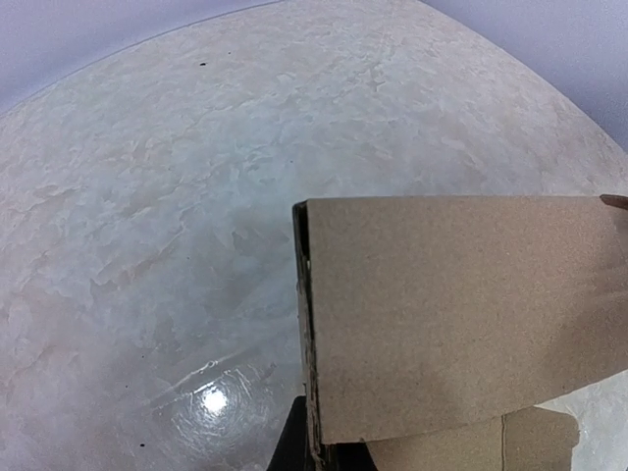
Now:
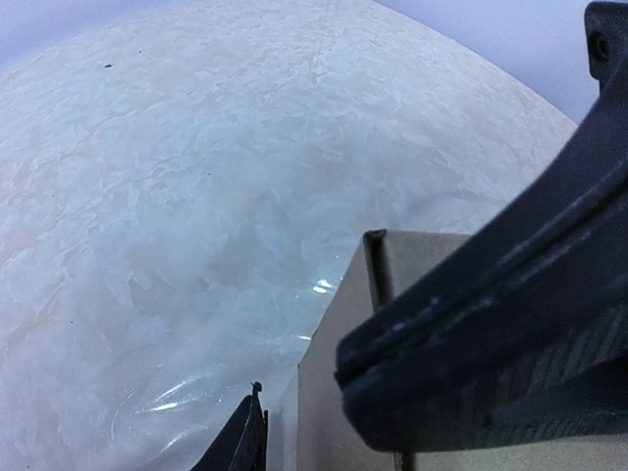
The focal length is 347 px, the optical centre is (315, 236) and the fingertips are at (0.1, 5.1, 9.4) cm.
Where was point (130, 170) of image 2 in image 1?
[230, 153]
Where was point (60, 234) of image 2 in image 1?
[177, 197]
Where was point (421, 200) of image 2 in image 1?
[448, 192]
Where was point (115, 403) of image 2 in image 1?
[217, 313]
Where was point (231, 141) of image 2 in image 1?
[307, 137]
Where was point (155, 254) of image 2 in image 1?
[251, 216]
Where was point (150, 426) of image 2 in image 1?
[241, 329]
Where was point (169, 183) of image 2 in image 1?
[261, 166]
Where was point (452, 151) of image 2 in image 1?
[481, 155]
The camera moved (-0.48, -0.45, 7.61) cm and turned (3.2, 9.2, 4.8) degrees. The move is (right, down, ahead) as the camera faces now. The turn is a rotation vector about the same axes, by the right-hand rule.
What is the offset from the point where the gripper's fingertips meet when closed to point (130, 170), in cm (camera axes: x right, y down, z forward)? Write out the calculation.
Match in image 1: (230, 153)
Lens distortion: too large to triangulate
Estimated depth: about 19.0 cm
Right of the camera: about -11.4 cm
Down from the camera: about -4.1 cm
Offset = (right, down, depth) - fingertips = (-11.4, -4.1, 19.0) - (0.1, 5.1, 9.4) = (-11.5, -9.2, 9.6) cm
Between the fingers? no
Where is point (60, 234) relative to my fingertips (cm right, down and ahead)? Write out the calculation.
Match in image 1: (177, 197)
Lens distortion: too large to triangulate
Estimated depth: about 15.6 cm
Right of the camera: about -14.1 cm
Down from the camera: about -0.1 cm
Offset = (right, down, depth) - fingertips = (-14.1, -0.1, 15.6) - (0.1, 5.1, 9.4) = (-14.2, -5.2, 6.2) cm
Between the fingers? no
